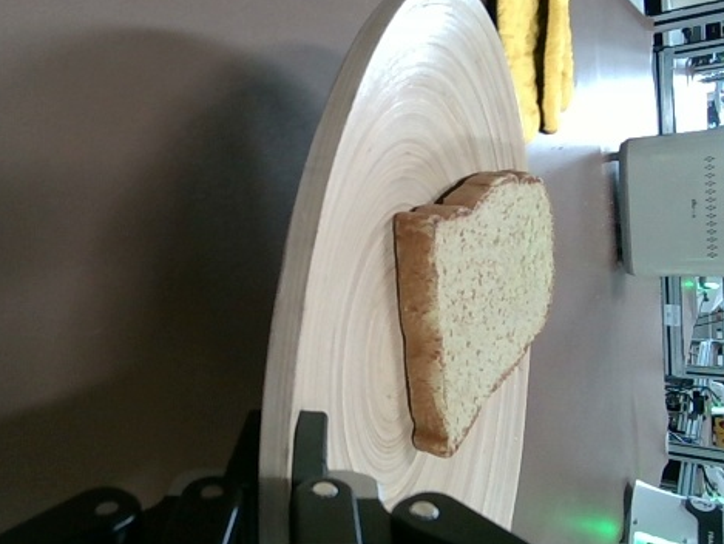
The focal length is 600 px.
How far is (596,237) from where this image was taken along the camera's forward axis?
0.947 metres

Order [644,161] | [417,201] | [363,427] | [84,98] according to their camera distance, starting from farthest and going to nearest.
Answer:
[644,161]
[417,201]
[363,427]
[84,98]

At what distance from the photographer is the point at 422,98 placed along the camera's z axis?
0.235 meters

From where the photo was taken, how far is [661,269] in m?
1.080

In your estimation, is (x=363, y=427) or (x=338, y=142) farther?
(x=363, y=427)

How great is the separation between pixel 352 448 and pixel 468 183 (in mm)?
135

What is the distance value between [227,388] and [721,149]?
39.49 inches

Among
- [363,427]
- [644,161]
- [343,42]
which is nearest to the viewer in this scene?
[363,427]

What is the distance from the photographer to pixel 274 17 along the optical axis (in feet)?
0.922

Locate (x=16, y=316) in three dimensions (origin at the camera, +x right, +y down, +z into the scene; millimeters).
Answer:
(-107, 14, 178)

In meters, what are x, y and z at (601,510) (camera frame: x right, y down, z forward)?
(0.370, 0.370, 0.971)

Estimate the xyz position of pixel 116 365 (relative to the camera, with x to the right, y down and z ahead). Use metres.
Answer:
(-0.088, 0.033, 0.209)

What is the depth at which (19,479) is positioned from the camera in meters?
0.180

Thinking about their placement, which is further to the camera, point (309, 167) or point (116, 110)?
point (116, 110)

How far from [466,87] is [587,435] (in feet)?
2.457

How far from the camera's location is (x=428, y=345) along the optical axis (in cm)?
24.8

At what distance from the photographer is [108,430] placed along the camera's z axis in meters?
0.207

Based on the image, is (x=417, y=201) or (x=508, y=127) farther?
(x=508, y=127)

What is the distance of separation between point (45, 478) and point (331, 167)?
5.44 inches

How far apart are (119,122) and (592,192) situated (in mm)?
842

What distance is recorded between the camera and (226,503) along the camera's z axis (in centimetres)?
11.5

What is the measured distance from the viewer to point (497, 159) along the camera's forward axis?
31.2cm

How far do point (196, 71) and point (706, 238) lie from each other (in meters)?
1.018
